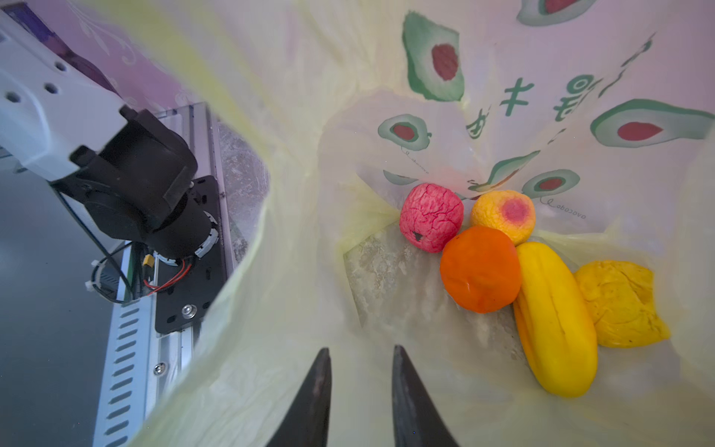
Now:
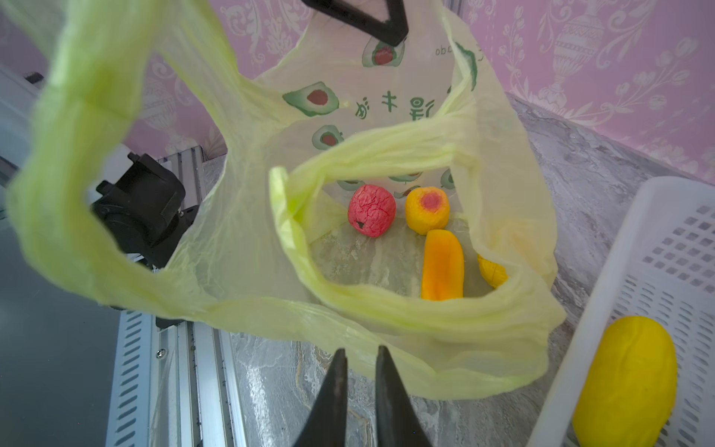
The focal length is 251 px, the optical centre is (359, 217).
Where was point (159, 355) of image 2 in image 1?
[157, 371]
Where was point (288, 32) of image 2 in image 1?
out of view
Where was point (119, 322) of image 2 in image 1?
[111, 315]
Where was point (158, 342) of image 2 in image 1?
[157, 352]
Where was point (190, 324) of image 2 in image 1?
[196, 332]
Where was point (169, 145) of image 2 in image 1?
[179, 94]
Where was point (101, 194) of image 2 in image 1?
[78, 166]
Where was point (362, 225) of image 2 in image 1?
[420, 237]
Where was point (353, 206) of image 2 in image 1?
[412, 213]
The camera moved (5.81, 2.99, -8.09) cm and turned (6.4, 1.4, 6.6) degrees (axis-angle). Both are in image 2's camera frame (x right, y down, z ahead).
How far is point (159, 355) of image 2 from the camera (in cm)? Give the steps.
Match in image 1: (157, 371)
Lens distortion: small, but non-square pixels can throw off triangulation
Estimated depth ≈ 29.8 cm
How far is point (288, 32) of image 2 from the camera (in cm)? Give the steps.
Match in image 1: out of view, so can't triangulate
Estimated depth ≈ 54.2 cm
